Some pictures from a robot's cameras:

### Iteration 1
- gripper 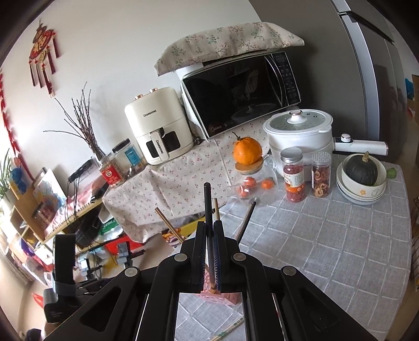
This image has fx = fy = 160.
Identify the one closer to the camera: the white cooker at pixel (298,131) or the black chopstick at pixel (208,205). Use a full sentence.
For the white cooker at pixel (298,131) versus the black chopstick at pixel (208,205), closer to the camera is the black chopstick.
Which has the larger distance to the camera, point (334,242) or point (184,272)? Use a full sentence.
Of the two, point (334,242) and point (184,272), the farther is point (334,242).
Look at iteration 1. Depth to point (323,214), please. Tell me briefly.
The camera is separated from point (323,214) by 34.0 cm.
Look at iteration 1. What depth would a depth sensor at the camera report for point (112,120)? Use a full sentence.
The estimated depth of point (112,120) from the camera is 73.5 cm.

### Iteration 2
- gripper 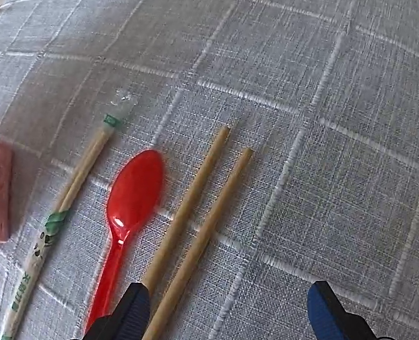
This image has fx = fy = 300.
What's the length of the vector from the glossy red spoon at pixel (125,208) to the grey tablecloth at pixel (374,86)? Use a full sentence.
The glossy red spoon at pixel (125,208) and the grey tablecloth at pixel (374,86) sit about 14.4 cm from each other.
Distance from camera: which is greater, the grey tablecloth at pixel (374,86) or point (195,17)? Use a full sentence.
Of the grey tablecloth at pixel (374,86) and point (195,17), the one sitting further away is point (195,17).
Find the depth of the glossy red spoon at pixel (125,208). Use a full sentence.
The picture puts the glossy red spoon at pixel (125,208) at a depth of 14.3 cm.
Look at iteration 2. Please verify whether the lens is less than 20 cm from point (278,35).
yes

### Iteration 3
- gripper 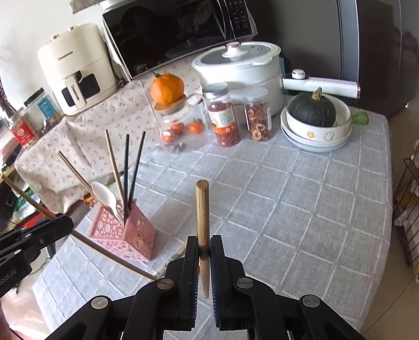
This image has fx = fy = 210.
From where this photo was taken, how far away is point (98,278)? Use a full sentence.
The estimated depth of point (98,278) from the camera is 34.1 cm.
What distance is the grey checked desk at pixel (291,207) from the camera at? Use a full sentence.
In camera coordinates, the grey checked desk at pixel (291,207) has a depth of 35.5 cm.
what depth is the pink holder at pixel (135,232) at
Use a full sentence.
The camera is separated from the pink holder at pixel (135,232) by 31.8 cm.

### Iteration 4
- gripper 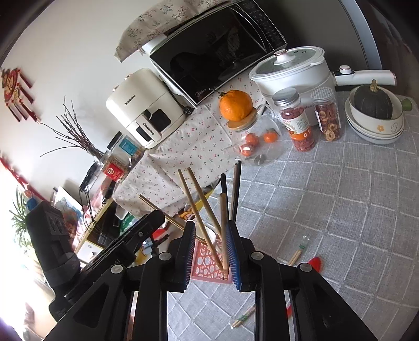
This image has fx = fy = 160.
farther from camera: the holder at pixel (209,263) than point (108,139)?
no
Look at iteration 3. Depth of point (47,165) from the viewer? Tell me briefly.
Measured from the camera, point (47,165) is 63.5 cm away.
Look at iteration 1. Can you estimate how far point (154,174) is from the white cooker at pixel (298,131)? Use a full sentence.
The actual distance between the white cooker at pixel (298,131) and point (154,174) is close to 55.3 cm.
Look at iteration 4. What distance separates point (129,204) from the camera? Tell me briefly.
The picture puts point (129,204) at a depth of 70.3 cm.
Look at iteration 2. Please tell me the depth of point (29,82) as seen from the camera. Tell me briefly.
Point (29,82) appears at a camera distance of 20.1 cm.
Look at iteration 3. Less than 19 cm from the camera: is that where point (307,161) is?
no
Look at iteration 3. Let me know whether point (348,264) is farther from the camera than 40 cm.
no
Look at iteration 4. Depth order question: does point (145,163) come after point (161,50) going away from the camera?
yes
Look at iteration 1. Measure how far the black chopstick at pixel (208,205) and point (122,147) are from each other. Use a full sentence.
Measured in 3D, the distance from the black chopstick at pixel (208,205) to point (122,147) is 63.3 cm.
